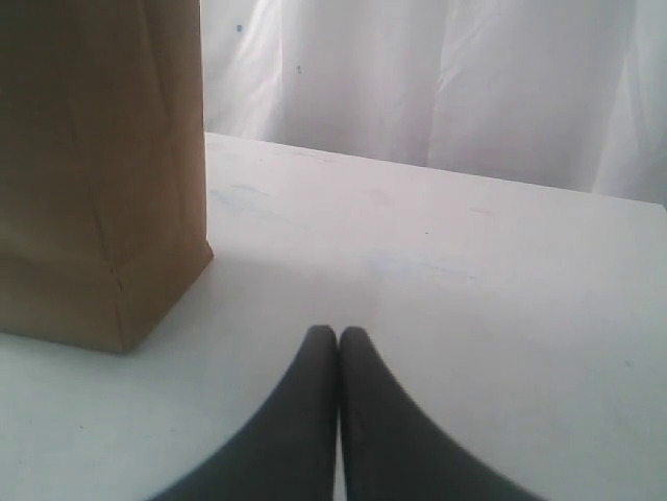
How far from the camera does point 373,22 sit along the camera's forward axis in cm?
72.7

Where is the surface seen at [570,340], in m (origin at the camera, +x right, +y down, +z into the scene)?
(0.192, 0.091, 0.418)

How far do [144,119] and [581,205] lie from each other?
1.789ft

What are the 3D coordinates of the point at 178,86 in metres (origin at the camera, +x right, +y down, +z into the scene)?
(-0.106, -0.097, 0.356)

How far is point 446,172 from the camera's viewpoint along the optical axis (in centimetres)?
73.0

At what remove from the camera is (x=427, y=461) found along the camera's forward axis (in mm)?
67

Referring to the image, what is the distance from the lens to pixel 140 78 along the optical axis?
31.4cm

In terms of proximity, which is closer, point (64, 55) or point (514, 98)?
point (64, 55)

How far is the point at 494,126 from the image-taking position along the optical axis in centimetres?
74.2

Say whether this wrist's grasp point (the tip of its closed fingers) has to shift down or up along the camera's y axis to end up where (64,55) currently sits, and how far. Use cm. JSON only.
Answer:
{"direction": "up", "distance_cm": 12.2}

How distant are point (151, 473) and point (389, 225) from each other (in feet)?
1.165

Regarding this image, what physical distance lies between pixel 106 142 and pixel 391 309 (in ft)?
0.839

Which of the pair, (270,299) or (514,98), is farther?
(514,98)

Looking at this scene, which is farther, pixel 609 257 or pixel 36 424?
pixel 609 257

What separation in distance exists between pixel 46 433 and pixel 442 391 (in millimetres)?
252

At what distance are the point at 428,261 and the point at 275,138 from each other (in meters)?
0.434

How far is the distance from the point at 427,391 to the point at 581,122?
0.506m

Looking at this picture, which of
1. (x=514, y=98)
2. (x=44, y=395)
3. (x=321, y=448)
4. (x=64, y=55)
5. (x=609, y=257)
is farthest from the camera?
(x=514, y=98)

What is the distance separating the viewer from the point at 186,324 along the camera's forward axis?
0.405 m

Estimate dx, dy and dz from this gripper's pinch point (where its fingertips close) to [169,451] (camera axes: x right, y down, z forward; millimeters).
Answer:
(-95, 99, 184)

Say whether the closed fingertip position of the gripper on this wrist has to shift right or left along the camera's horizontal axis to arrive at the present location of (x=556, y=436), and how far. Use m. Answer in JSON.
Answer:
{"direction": "right", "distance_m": 0.144}

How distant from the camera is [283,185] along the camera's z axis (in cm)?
65.1

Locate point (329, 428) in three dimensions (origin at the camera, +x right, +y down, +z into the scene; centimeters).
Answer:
(0.0, 3.0, 7.7)

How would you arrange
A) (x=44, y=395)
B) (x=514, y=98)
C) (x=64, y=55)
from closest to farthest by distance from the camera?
(x=64, y=55) < (x=44, y=395) < (x=514, y=98)

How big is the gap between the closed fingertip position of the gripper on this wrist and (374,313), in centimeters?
31.7

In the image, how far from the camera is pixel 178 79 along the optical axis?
1.161ft

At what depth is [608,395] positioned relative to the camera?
0.368 meters
